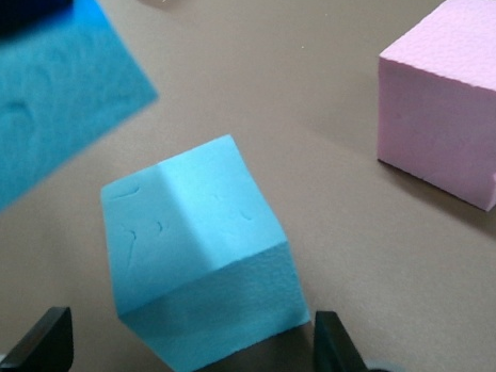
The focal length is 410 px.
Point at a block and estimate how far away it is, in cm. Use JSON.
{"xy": [206, 285], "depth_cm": 13.6}
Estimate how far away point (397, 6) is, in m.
0.33
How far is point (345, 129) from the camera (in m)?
0.25
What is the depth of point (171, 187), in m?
0.16
